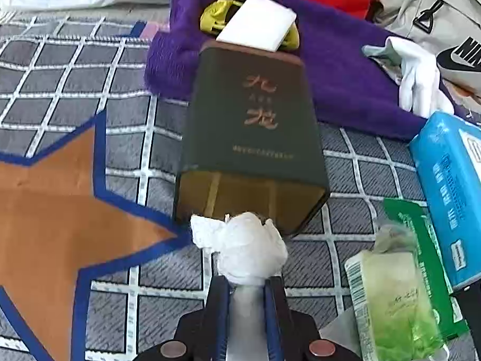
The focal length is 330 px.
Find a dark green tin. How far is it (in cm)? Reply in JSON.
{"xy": [252, 131], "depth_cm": 16.8}
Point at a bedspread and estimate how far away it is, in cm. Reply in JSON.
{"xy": [37, 89], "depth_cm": 22.3}
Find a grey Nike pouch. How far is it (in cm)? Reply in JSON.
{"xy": [459, 46], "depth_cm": 38.8}
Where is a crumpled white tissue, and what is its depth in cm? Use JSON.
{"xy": [250, 246], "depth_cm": 11.5}
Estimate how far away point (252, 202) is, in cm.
17.5
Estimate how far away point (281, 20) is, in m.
0.27
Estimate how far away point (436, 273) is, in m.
0.22
